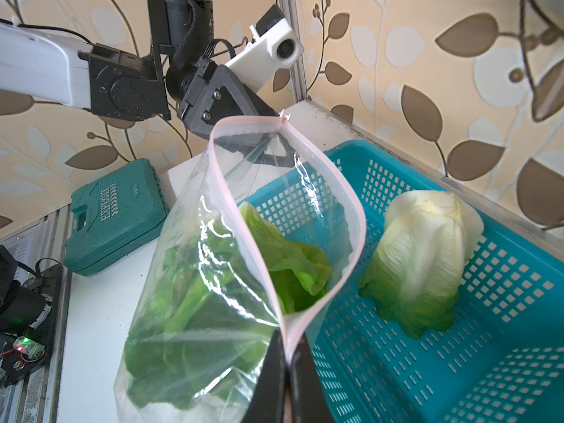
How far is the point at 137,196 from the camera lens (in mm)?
527

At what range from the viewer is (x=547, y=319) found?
23.9cm

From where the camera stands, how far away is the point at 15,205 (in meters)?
0.595

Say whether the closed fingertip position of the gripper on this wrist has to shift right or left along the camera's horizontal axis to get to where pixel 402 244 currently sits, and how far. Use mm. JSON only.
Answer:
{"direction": "right", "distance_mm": 115}

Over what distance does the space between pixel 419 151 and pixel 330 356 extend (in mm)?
397

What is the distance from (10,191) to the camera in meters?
0.576

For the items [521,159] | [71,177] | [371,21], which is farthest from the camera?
[71,177]

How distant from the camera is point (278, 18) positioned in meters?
0.206

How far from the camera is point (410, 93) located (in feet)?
1.449

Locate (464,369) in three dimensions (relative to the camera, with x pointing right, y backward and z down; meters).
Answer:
(0.207, -0.271, 0.168)

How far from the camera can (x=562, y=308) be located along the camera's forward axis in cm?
22.8

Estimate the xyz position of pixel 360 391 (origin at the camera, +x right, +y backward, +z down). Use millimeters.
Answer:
(92, -279, 195)

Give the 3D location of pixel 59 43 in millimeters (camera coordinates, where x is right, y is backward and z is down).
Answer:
(-210, -222, -148)

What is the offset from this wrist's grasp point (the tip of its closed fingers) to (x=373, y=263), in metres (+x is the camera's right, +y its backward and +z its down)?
(0.108, -0.186, 0.009)

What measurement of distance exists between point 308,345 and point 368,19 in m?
0.557

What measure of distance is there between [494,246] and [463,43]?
10.72 inches

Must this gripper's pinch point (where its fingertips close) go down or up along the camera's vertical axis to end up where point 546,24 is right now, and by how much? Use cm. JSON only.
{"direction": "up", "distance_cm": 24.6}

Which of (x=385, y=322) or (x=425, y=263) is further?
(x=385, y=322)

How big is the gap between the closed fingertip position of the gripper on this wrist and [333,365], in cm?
25.1

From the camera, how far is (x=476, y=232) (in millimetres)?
218

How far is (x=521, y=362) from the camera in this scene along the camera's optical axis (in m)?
0.240

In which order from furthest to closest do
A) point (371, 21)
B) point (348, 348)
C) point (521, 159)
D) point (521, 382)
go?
point (371, 21) → point (521, 159) → point (348, 348) → point (521, 382)

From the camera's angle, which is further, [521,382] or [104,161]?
[104,161]

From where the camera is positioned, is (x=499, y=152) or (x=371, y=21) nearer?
(x=499, y=152)

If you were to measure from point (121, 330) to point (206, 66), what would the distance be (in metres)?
0.406

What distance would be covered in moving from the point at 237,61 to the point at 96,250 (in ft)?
1.456

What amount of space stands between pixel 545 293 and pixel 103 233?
665 millimetres
